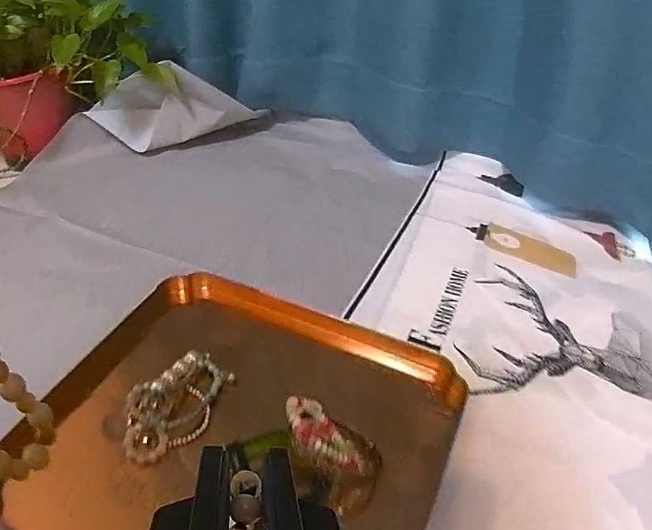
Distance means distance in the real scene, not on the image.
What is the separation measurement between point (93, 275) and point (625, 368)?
0.495 metres

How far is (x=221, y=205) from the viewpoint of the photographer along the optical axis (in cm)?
55.2

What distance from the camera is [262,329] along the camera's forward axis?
392mm

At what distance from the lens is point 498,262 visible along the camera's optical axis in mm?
508

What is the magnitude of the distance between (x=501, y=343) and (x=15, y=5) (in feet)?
2.233

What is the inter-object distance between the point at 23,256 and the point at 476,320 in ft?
1.450

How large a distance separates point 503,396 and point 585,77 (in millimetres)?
388

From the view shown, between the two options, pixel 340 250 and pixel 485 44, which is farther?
pixel 485 44

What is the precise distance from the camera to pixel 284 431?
28.2 centimetres

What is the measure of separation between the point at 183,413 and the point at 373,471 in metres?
0.130

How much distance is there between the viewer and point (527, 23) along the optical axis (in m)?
0.557

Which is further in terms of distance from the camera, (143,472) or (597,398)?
(597,398)

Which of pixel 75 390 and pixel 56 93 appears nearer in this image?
pixel 75 390

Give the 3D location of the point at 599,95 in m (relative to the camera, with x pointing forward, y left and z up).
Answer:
(0.510, -0.327, 0.205)

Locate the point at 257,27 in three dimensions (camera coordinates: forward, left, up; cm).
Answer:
(64.6, 8.3, 33.3)

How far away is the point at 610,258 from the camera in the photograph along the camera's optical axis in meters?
0.552

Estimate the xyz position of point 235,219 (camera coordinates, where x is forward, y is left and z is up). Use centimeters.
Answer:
(52.8, 9.4, 4.9)

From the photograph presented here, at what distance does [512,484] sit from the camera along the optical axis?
291 millimetres

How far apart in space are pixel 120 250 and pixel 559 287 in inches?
17.49

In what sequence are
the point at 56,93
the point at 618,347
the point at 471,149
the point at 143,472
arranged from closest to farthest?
the point at 143,472 → the point at 618,347 → the point at 56,93 → the point at 471,149

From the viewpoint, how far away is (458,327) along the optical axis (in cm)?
41.5

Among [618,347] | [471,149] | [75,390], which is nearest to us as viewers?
[75,390]

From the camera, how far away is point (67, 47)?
48.0cm
